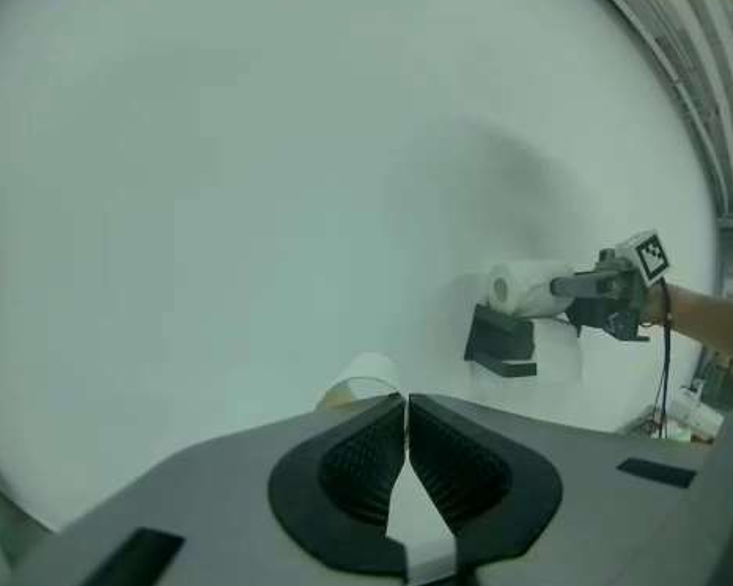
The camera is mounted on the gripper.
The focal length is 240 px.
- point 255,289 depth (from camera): 12 in
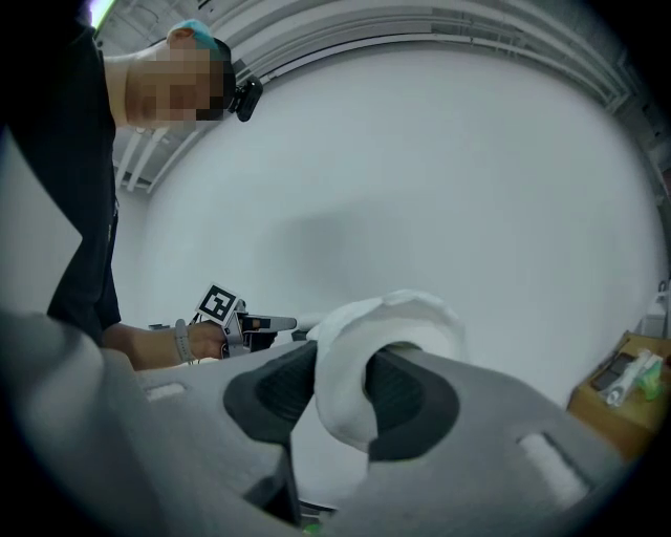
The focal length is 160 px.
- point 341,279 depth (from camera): 16 in
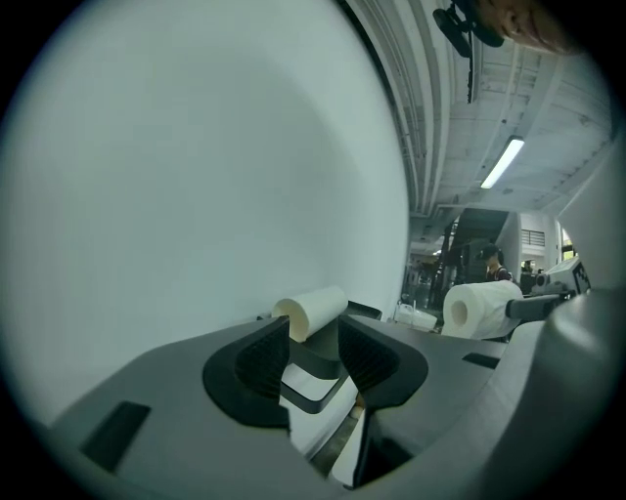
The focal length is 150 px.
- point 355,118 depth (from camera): 14 in
